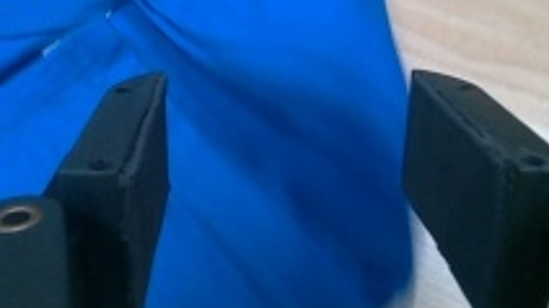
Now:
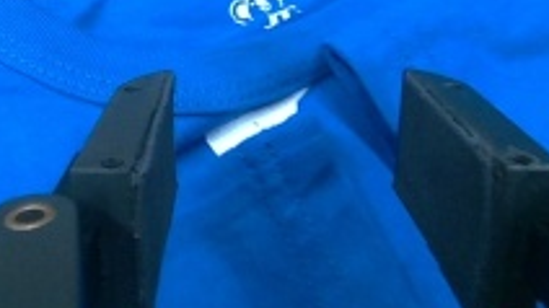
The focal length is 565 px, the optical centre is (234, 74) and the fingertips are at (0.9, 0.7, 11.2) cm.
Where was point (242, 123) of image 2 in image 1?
[65, 37]
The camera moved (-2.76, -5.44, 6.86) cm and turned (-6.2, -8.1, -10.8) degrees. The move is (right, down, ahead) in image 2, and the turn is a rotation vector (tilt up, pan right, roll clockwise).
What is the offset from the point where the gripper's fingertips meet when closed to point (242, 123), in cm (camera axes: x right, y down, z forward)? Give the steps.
Match in image 1: (65, 37)
Lens distortion: small
Corrected for the turn = (65, 37) rotated by (6.2, 8.1, 10.8) degrees = (162, -46)
Disparity in y = -46 − 123 = -169 px
Pixels from centre = -46 − 74 = -120 px
Depth = (focal length × move down − pixels from centre × move ahead) ÷ disparity = (565 × (-5.44) − (-120) × 6.86) ÷ (-169) = (-3073.6 − (-823.2)) ÷ (-169) = -2250.4 ÷ (-169) = 13.3 cm
Right of the camera = (x − centre x) × depth ÷ focal length = (242 − 234) × 13.3 ÷ 565 = 0.2 cm
Down from the camera = (y − centre y) × depth ÷ focal length = (123 − 74) × 13.3 ÷ 565 = 1.2 cm
Offset = (right, down, depth) − fingertips = (0.2, 1.2, 13.3) − (0.9, 0.7, 11.2) = (-0.7, 0.5, 2.1) cm
Between the fingers? no
